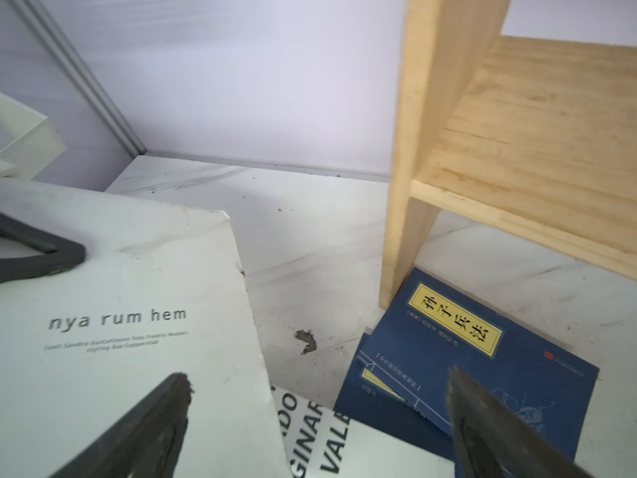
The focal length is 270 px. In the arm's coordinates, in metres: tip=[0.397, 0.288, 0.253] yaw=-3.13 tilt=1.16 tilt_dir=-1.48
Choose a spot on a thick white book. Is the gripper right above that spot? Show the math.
Thick white book: pixel (66, 354)
Spot straight below the gripper: (346, 433)
Gap right in the picture ≈ -0.148 m
Gap up in the picture ≈ 0.027 m
Picture right, in the arm's axes = (cos(yaw), sin(yaw)) = (cos(-3.13), sin(-3.13)) = (-1.000, -0.012)
Picture up, in the arm's axes = (-sin(yaw), cos(yaw)) = (0.012, -1.000)
Move = gap right × picture right + gap up × picture up = -0.148 × (-1.000, -0.012) + 0.027 × (0.012, -1.000) = (0.148, -0.025) m
Goal = tip + move = (0.397, 0.288) + (0.148, -0.025) = (0.545, 0.263) m
Distance to move = √(0.148² + (-0.025)²) = 0.150 m
Lined up (within 0.02 m)? 0.150 ≥ 0.02, so no
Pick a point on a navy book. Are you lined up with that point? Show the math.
Navy book: pixel (438, 331)
Spot straight below the gripper: (346, 433)
Gap right in the picture ≈ 0.107 m
Gap up in the picture ≈ 0.086 m
Picture right, in the arm's axes = (cos(yaw), sin(yaw)) = (cos(-3.13), sin(-3.13)) = (-1.000, -0.012)
Picture up, in the arm's axes = (-sin(yaw), cos(yaw)) = (0.012, -1.000)
Move = gap right × picture right + gap up × picture up = 0.107 × (-1.000, -0.012) + 0.086 × (0.012, -1.000) = (-0.106, -0.087) m
Goal = tip + move = (0.397, 0.288) + (-0.106, -0.087) = (0.291, 0.201) m
Distance to move = √((-0.106)² + (-0.087)²) = 0.137 m
Lined up (within 0.02 m)? 0.137 ≥ 0.02, so no
